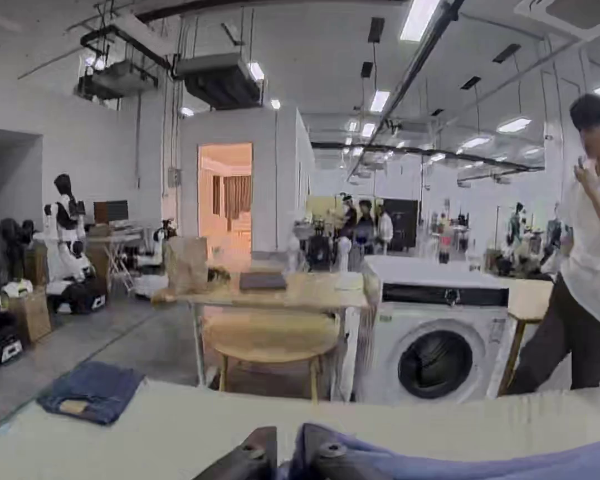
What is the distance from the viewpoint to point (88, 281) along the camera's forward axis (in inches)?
116.04

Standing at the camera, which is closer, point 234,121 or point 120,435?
point 120,435

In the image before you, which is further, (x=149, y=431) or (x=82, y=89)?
(x=82, y=89)

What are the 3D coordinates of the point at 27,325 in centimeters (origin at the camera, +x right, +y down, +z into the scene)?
(-235.4, 63.7, 199.5)

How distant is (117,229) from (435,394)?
4954 mm

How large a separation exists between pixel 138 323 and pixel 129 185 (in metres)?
3.65

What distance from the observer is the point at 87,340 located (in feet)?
7.38

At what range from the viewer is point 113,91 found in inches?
186.51

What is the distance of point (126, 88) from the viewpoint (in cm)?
476.1

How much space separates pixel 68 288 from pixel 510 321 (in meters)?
3.73

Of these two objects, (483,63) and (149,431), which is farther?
(483,63)

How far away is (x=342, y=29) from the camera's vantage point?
20.078ft

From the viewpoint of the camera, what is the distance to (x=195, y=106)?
612.6cm

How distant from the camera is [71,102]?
12.913 feet

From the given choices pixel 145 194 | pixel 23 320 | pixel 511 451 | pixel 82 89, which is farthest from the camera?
pixel 145 194

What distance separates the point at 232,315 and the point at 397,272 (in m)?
1.08

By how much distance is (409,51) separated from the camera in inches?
265.92

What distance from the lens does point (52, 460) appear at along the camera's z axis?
0.43 metres

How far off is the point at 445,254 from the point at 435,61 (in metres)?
7.64

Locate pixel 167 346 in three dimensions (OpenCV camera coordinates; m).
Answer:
(-1.071, 0.839, 2.312)

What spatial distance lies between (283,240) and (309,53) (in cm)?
492.0

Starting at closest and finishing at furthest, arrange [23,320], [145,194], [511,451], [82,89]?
[511,451] → [23,320] → [82,89] → [145,194]

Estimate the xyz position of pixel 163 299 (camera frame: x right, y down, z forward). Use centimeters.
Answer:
(-59.3, 24.5, 127.7)
